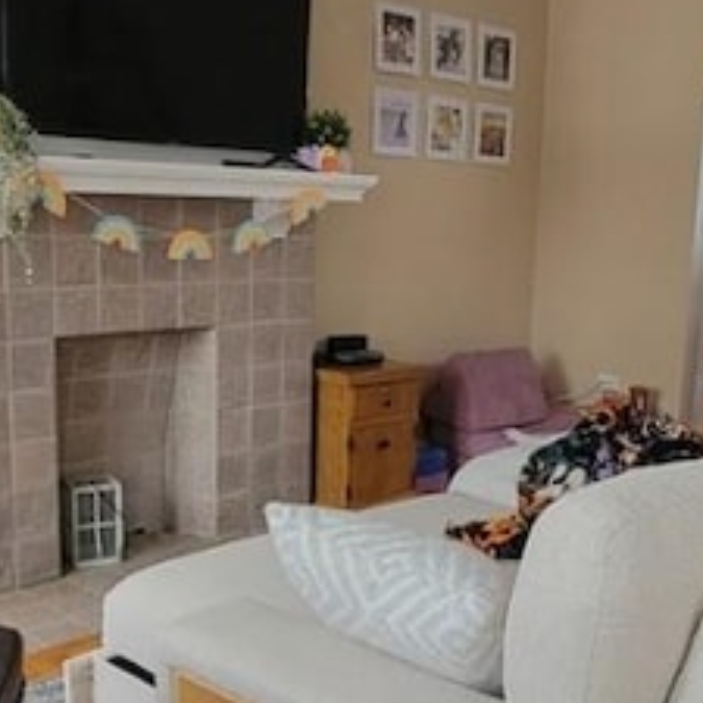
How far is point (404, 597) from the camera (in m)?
1.39
